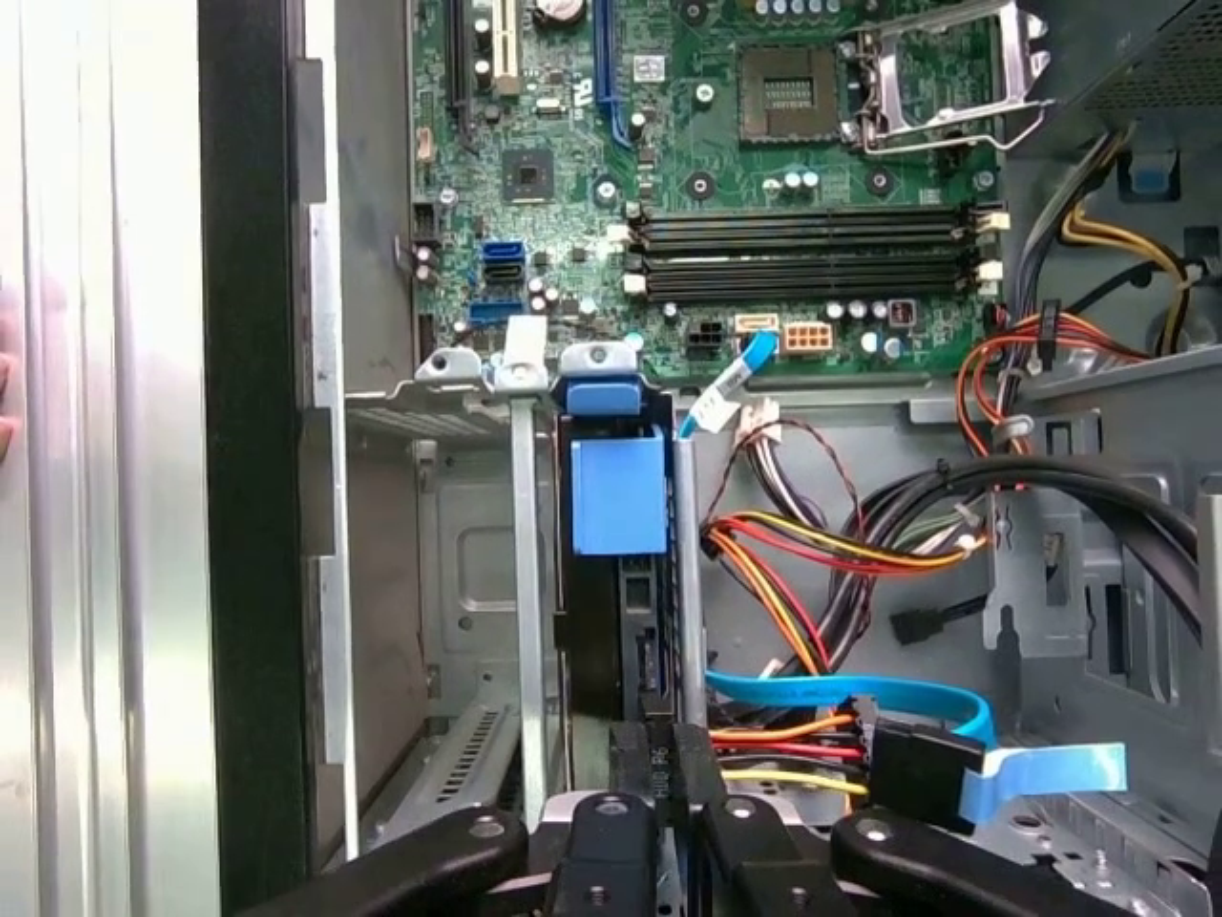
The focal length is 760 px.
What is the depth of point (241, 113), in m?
0.159
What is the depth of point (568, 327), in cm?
31.6
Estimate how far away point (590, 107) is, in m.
0.319
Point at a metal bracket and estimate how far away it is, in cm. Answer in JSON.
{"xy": [881, 42], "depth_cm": 31.4}
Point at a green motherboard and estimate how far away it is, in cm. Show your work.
Location: (728, 113)
Edge pixels: (415, 191), (997, 191)
Apparent span = 997 - 415 = 582 px
True span ≈ 24.7 cm
Distance from the camera = focal length × true span / apparent span = 760 × 24.7 / 582 = 32.3 cm
